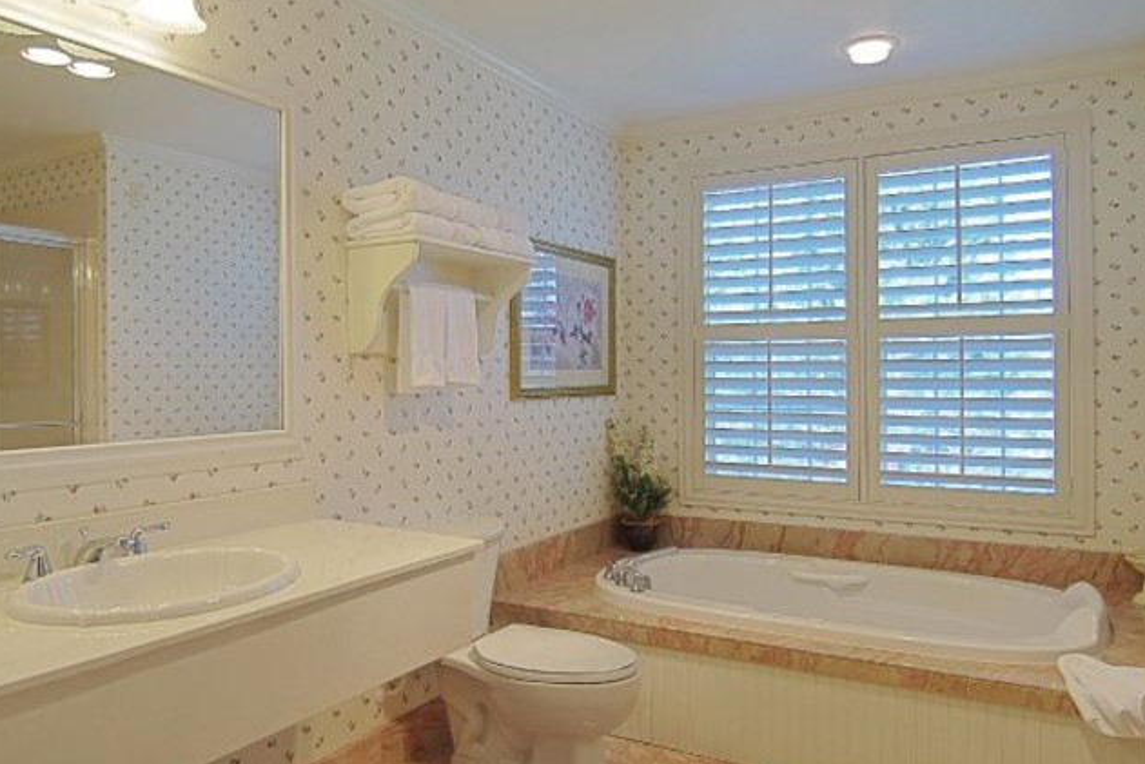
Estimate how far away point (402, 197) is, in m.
2.609
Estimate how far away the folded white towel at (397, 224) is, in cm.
260.5
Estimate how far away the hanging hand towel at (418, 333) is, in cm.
275.0
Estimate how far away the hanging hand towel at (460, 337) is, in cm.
289.6
